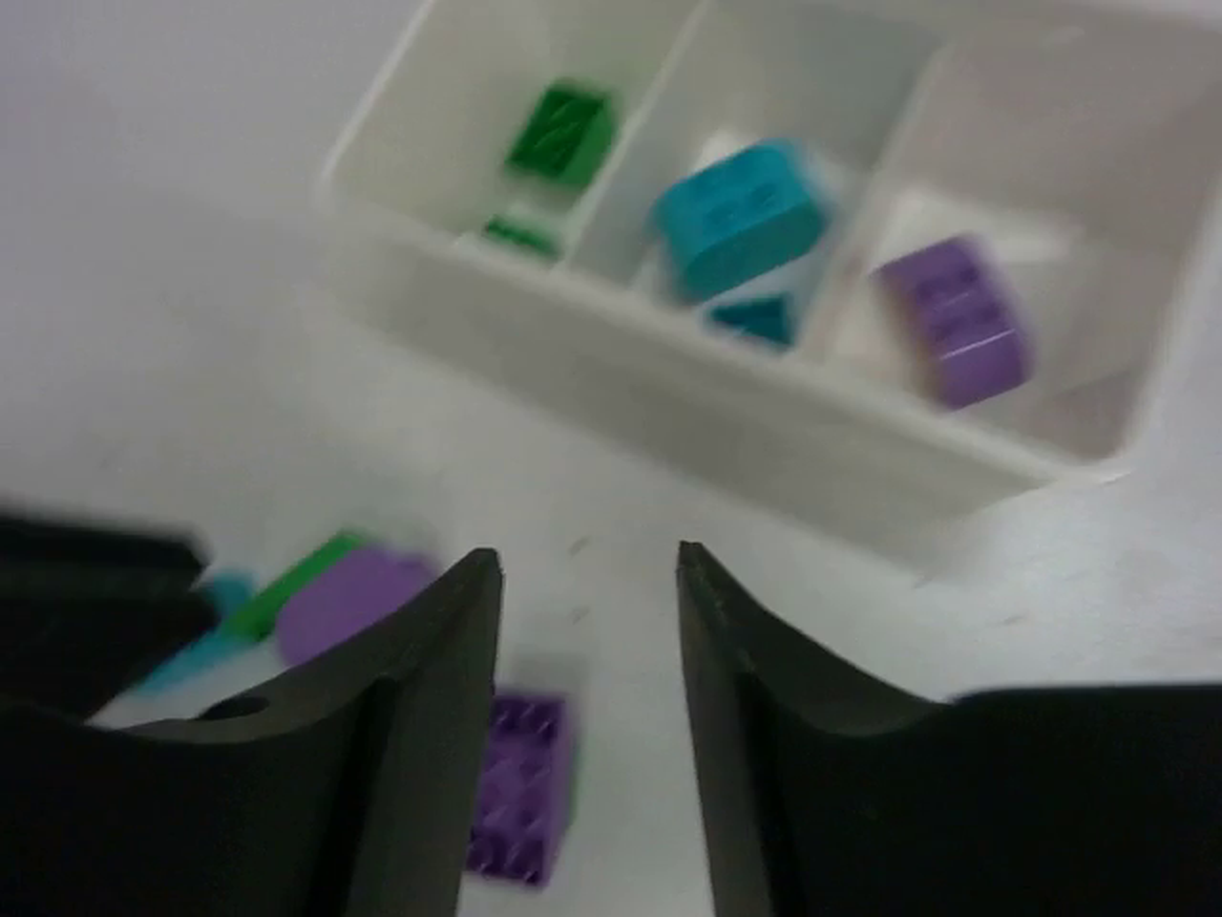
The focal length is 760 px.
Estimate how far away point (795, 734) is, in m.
0.06
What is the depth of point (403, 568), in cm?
28.5
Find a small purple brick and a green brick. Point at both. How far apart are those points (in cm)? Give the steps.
Small purple brick: pixel (957, 300), depth ≈ 26.4 cm
Green brick: pixel (566, 138), depth ≈ 32.4 cm
Gap across the image ≈ 16.4 cm
Depth gap = 32.4 - 26.4 = 6.0 cm
Total distance = sqrt(gap across the image^2 + depth gap^2) = sqrt(16.4^2 + 6.0^2) = 17.5 cm
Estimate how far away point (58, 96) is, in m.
0.45
